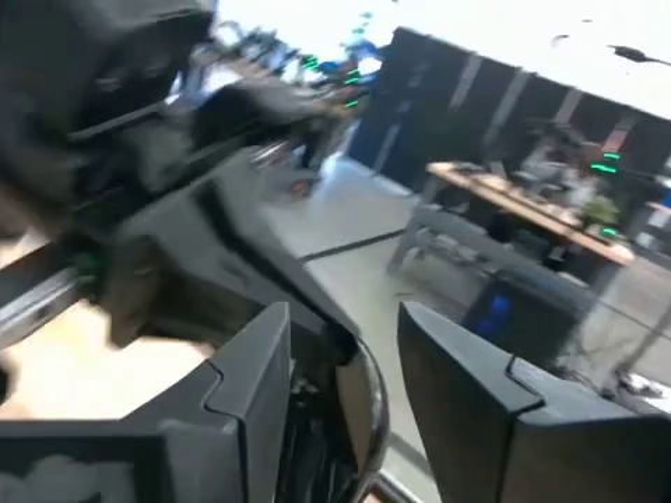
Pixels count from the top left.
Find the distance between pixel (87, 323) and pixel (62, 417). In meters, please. roughly 0.152 meters
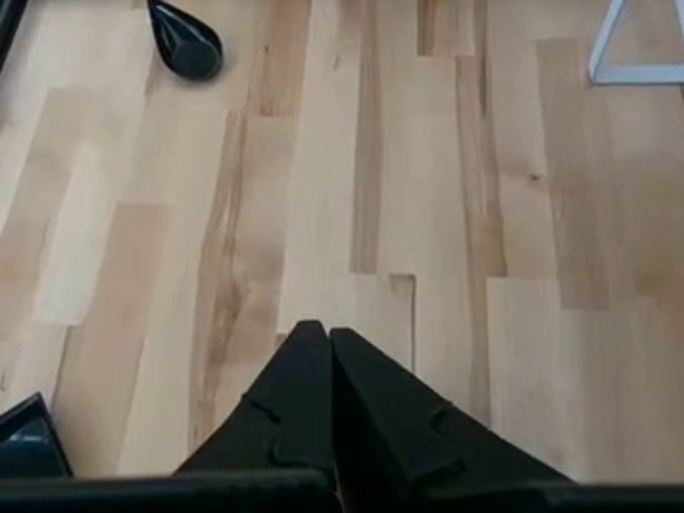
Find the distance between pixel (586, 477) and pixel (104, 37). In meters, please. roughly 0.490 meters
